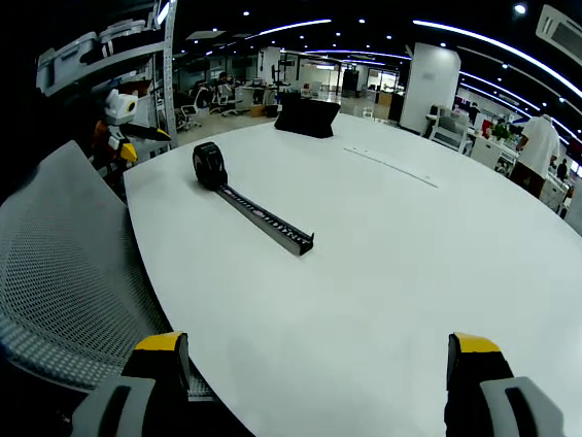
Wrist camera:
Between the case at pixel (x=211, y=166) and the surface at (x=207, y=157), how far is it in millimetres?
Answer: 20mm
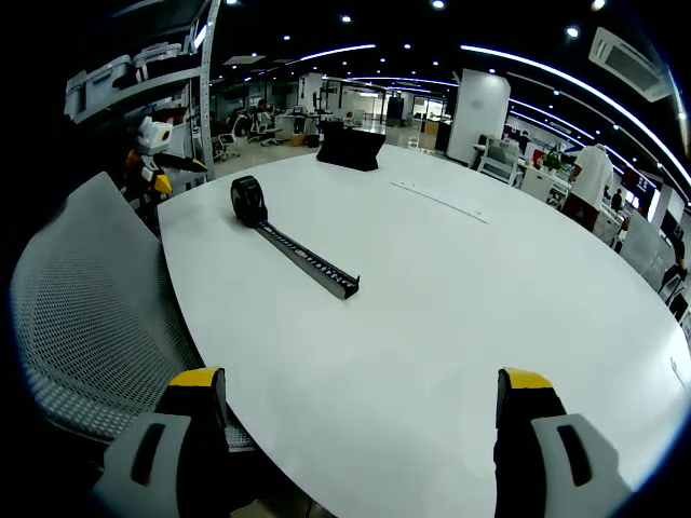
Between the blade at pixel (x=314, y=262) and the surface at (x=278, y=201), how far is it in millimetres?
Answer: 258mm
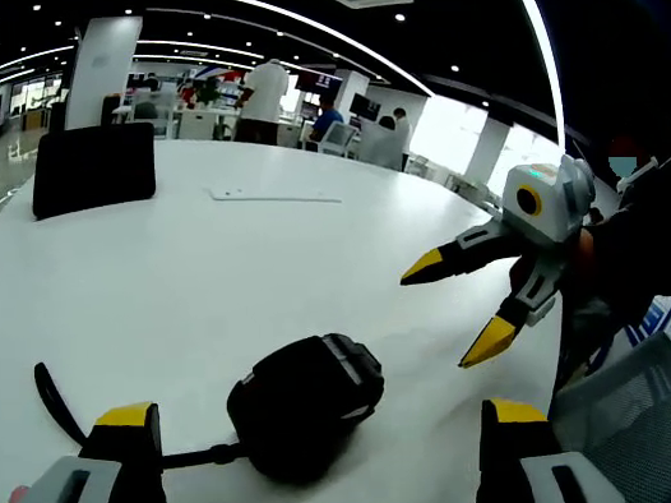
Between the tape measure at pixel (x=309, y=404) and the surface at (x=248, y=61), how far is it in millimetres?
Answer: 7267mm
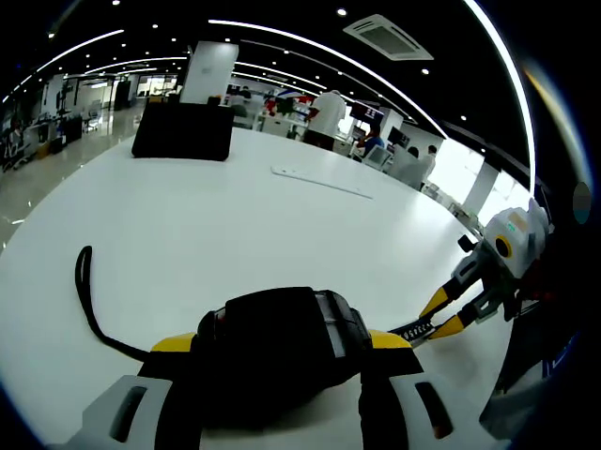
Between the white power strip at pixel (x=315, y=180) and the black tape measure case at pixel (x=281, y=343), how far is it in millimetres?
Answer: 451mm
